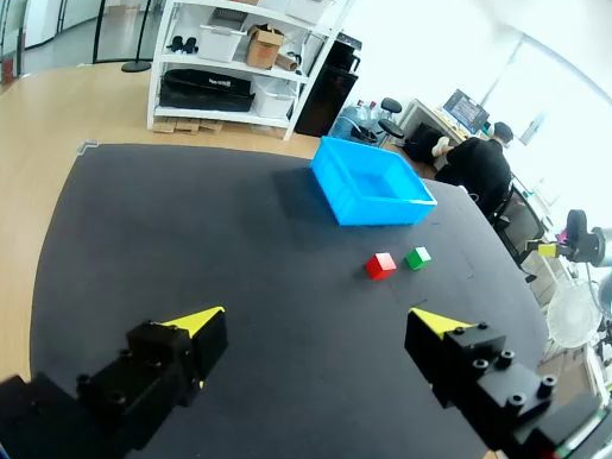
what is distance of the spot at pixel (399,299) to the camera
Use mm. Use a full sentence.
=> From the viewpoint of this photo, the spot at pixel (399,299) is 358 mm away.
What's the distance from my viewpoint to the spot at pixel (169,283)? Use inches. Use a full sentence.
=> The spot at pixel (169,283) lies at roughly 9.7 in from the camera.
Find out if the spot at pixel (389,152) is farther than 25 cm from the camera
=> Yes
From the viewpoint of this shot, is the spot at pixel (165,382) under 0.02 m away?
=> No
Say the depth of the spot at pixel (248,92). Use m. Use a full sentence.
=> The spot at pixel (248,92) appears at a camera distance of 1.679 m.
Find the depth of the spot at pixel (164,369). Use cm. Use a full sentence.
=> In camera coordinates, the spot at pixel (164,369) has a depth of 5.8 cm.
